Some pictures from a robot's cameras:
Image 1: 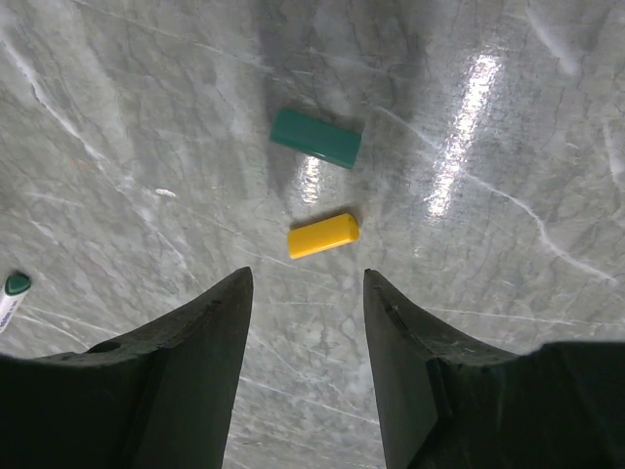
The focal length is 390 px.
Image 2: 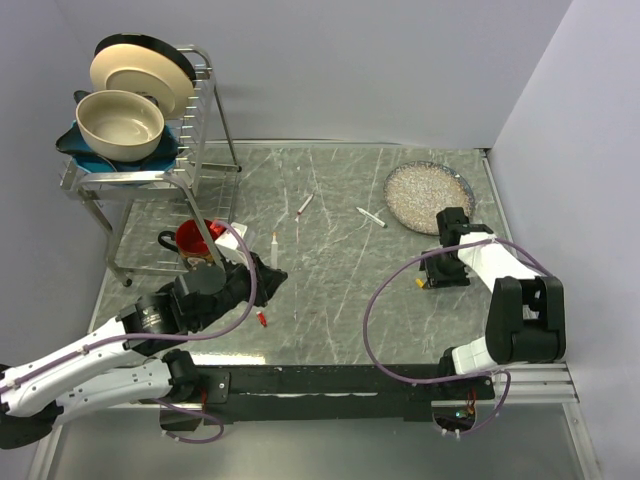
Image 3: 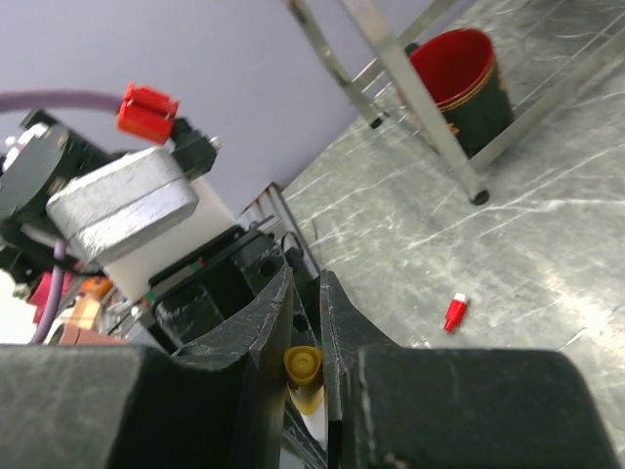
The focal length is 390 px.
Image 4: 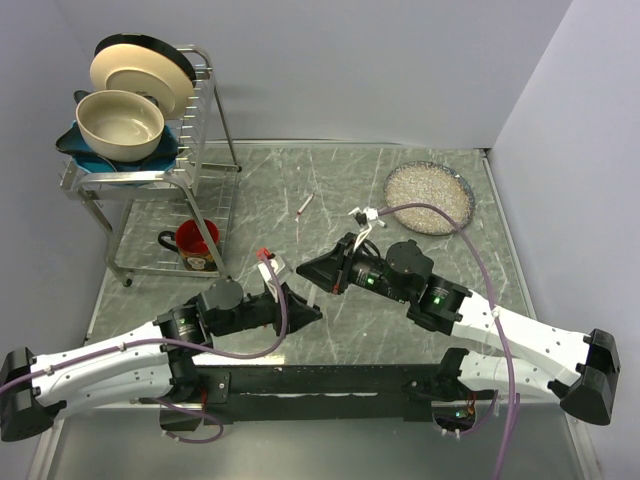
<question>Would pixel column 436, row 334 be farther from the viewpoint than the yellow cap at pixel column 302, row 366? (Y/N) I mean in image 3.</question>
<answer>Y</answer>
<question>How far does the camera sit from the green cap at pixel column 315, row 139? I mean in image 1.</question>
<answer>Approx. 12.9 cm</answer>
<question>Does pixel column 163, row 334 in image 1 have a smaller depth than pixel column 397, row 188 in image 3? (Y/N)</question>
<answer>Y</answer>
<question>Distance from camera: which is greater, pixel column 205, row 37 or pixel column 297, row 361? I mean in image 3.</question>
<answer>Pixel column 205, row 37</answer>
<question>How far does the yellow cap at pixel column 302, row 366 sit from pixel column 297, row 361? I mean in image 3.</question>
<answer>Approx. 0.2 cm</answer>
